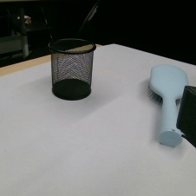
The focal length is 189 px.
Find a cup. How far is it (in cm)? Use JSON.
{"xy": [72, 68], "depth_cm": 33.7}
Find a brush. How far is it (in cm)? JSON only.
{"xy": [167, 100], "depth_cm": 32.0}
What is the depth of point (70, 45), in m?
0.385
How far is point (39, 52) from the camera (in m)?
1.235
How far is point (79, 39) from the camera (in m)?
0.386
